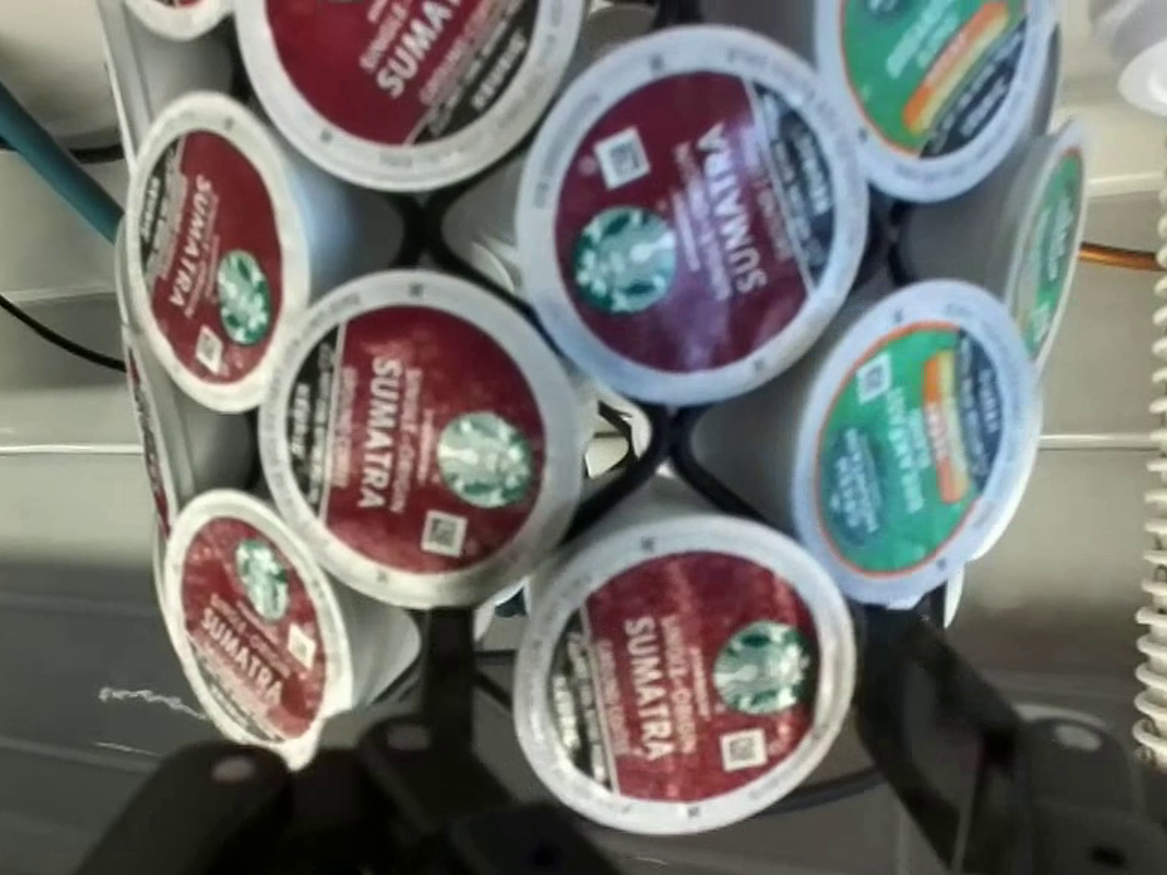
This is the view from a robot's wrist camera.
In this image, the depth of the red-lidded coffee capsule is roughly 156 millimetres.
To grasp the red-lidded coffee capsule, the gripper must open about 50 millimetres.
